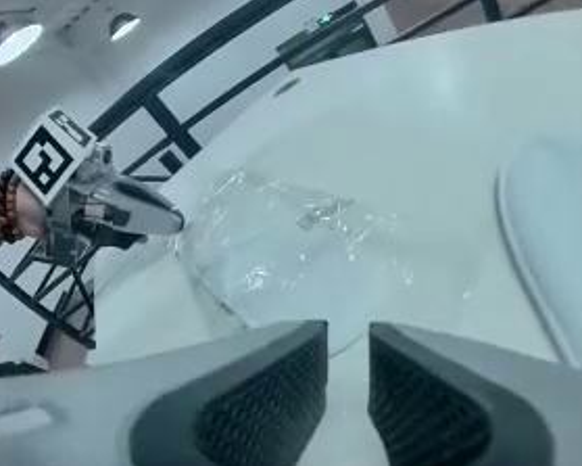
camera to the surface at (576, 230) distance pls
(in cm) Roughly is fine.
12
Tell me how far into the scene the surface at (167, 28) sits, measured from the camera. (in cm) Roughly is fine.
462
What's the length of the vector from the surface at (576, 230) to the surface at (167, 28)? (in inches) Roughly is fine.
240
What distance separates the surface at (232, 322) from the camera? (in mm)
242
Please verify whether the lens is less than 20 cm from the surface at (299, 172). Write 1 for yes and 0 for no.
0
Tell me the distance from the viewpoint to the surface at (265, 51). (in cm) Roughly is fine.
504
